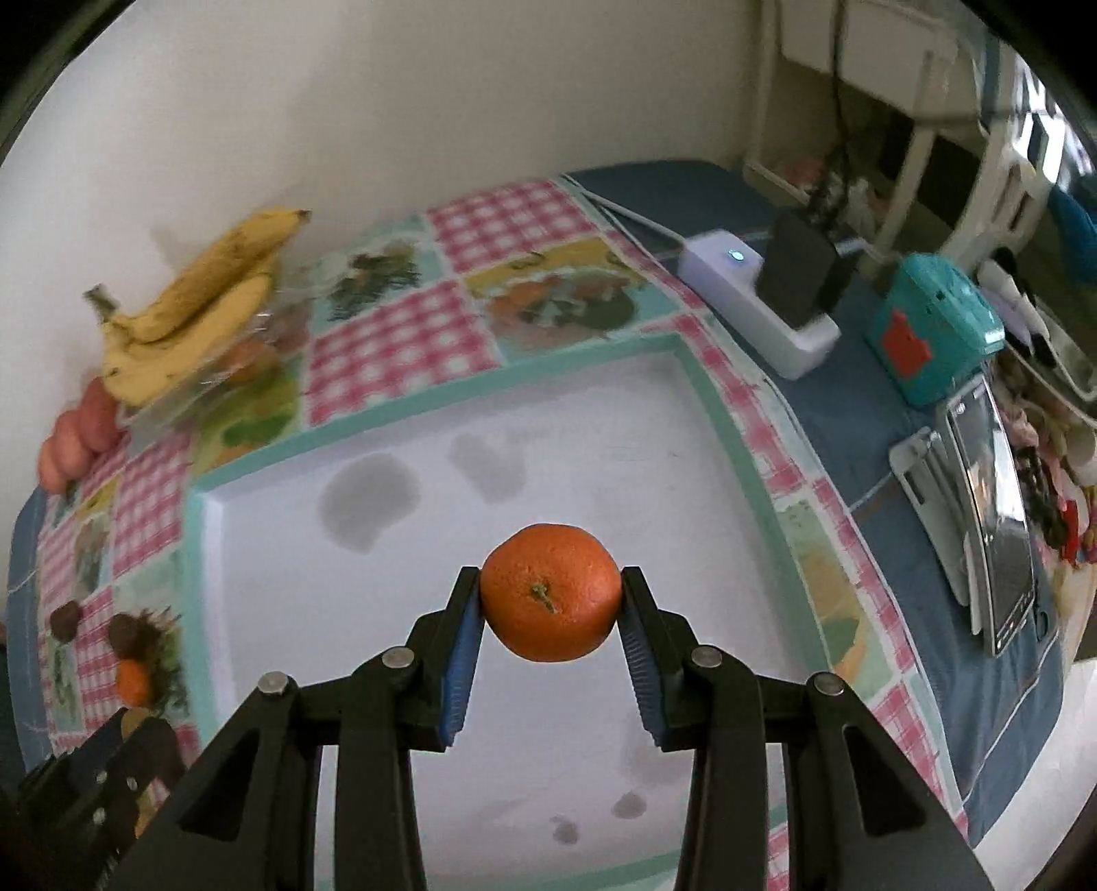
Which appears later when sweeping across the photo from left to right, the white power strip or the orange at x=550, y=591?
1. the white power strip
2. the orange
1

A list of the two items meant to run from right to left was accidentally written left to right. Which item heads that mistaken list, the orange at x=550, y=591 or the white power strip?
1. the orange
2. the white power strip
1

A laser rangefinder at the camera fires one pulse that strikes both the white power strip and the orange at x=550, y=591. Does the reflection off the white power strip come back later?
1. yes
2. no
1

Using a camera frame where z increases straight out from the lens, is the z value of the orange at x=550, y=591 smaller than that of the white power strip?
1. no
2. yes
2

